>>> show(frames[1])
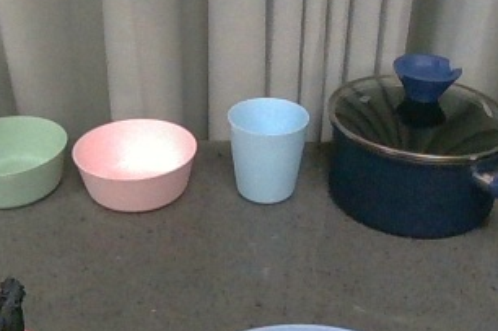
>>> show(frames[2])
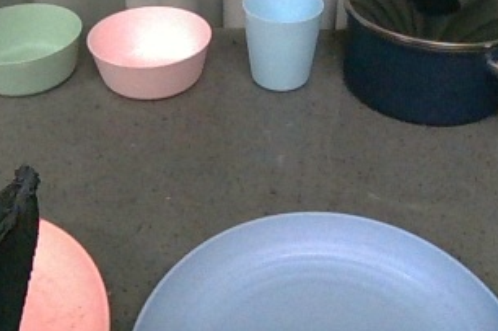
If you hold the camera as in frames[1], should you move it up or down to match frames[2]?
down

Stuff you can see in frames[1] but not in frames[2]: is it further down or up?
up

